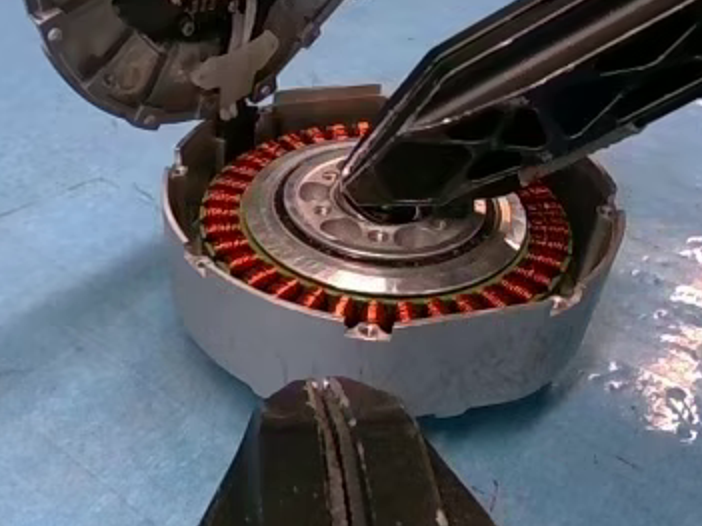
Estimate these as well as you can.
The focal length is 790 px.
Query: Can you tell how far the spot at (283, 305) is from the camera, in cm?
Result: 13.6 centimeters
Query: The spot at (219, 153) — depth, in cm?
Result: 18.6 centimeters
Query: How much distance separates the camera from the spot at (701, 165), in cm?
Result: 24.8 centimeters
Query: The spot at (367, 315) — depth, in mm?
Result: 144 millimeters
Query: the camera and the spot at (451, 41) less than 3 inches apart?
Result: no
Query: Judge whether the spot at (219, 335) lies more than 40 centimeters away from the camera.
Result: no
